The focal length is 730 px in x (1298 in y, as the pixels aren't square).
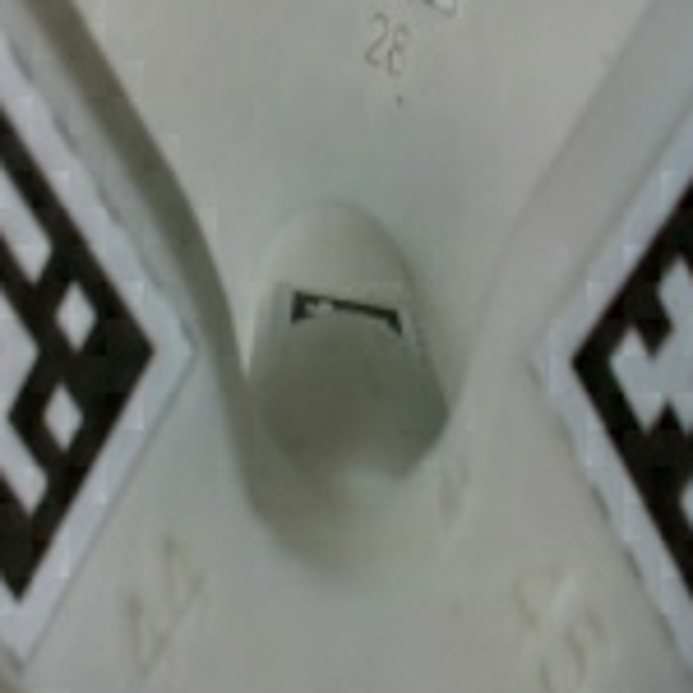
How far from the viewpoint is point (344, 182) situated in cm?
16.7

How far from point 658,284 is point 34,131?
2.04 inches

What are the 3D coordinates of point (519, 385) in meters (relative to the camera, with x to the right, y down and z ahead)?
(0.015, 0.002, 0.065)

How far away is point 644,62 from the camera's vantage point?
62 millimetres

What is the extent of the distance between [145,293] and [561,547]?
0.039 meters

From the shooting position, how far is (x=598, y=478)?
0.066m

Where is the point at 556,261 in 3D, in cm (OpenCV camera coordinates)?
(1.8, -0.4, 6.3)

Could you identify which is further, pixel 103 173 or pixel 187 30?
pixel 187 30

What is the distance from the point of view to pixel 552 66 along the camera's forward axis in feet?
0.548

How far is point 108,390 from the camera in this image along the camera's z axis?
62 millimetres

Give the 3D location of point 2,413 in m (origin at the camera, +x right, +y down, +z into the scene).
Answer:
(-0.030, 0.003, 0.062)

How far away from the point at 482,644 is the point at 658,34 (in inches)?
1.32

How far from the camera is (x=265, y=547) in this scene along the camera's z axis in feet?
0.218

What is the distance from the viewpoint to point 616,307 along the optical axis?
0.063 metres

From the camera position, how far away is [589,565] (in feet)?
0.224

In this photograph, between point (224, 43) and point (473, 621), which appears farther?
point (224, 43)

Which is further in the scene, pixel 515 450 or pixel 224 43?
pixel 224 43

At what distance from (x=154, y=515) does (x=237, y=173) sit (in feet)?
0.344

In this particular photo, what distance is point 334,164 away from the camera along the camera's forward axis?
166 mm

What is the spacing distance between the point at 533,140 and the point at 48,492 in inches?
5.14
